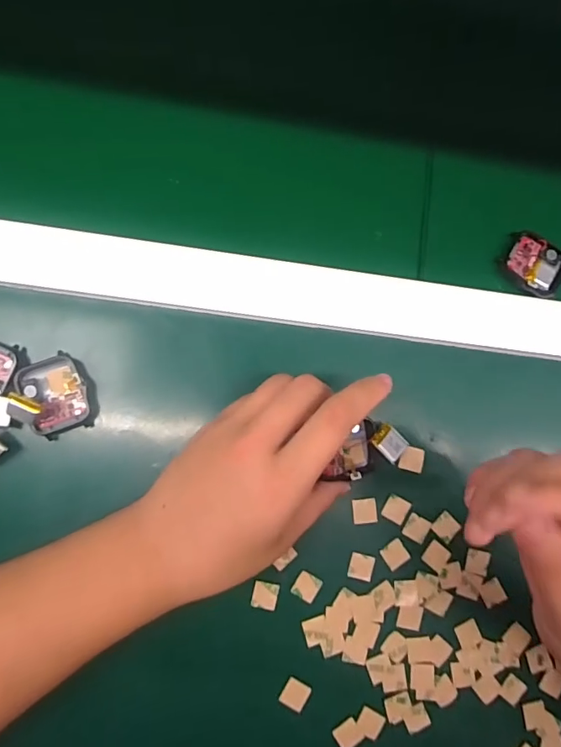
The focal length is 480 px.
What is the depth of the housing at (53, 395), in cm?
29.2
